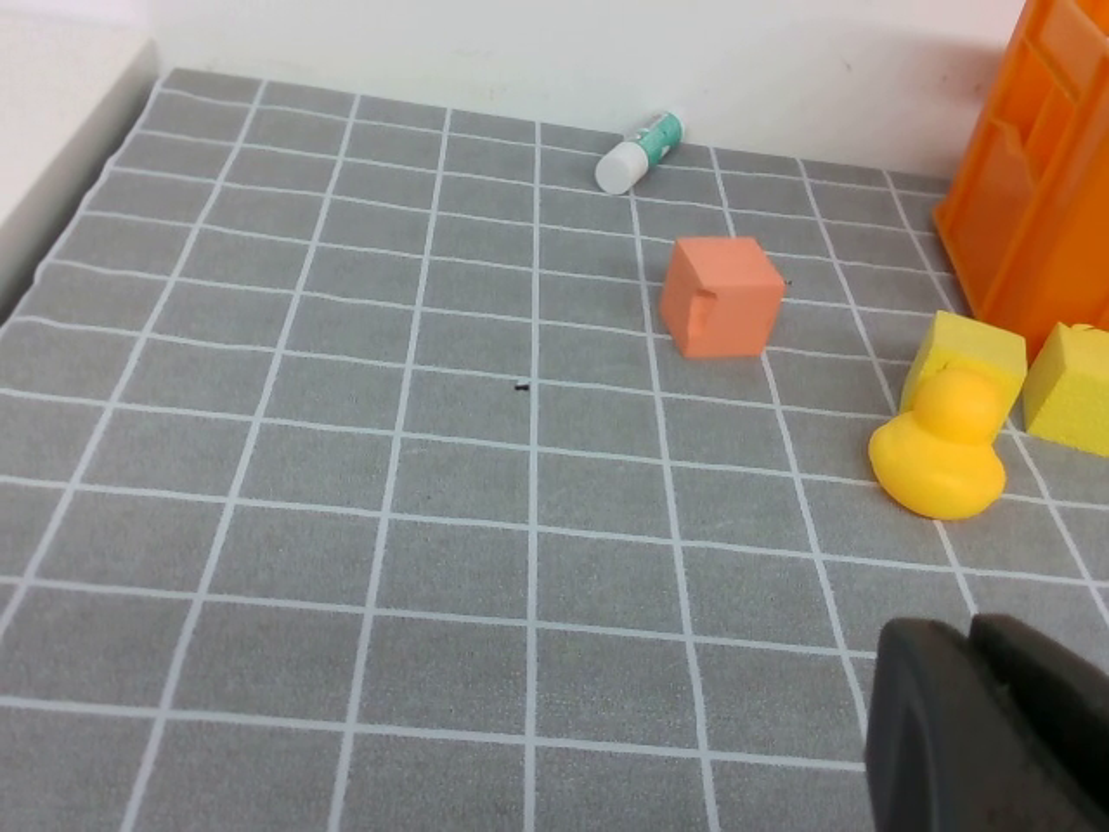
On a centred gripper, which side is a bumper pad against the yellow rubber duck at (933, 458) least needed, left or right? Left.
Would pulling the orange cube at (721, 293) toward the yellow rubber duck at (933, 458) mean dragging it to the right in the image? Yes.
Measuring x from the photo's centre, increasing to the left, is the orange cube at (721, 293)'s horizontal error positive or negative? Negative.
